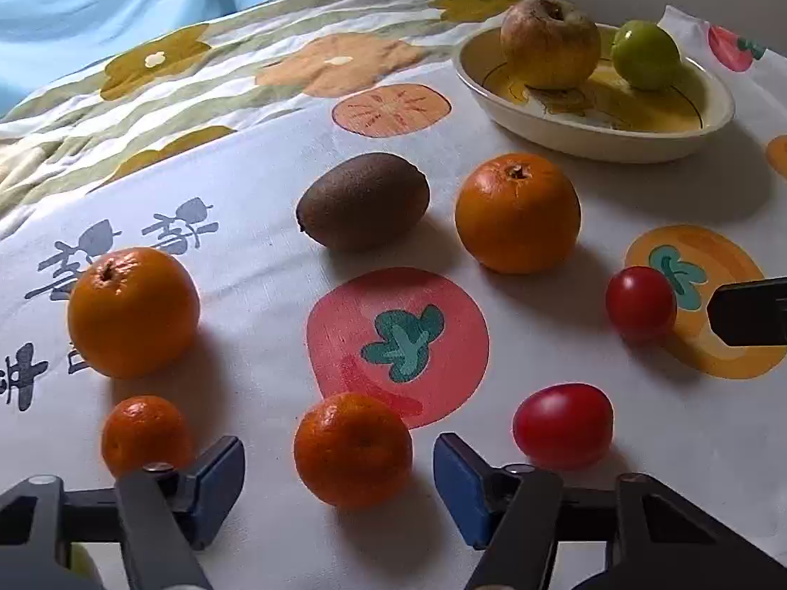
A bar sliding in from the right side of the image would reach which one last, the kiwi or the brown fruit at (x=551, y=45)?
The kiwi.
Would the bowl at (x=578, y=131) be cut away before the middle if you cropped the photo bit by bit from its right side?
Yes.
Scanning this photo from bottom to top, which of the kiwi or the brown fruit at (x=551, y=45) do you reach last?
The brown fruit.
Held up as a printed transparency and seen from its printed side, which side of the brown fruit at (x=551, y=45) would the kiwi be on, left or right?
Left.
Does a band rising from the image's bottom edge touch the kiwi before it touches the brown fruit at (x=551, y=45)?
Yes.
Scanning the photo from its right edge to its left, does the centre come before or after the bowl at (x=578, y=131)?
After.
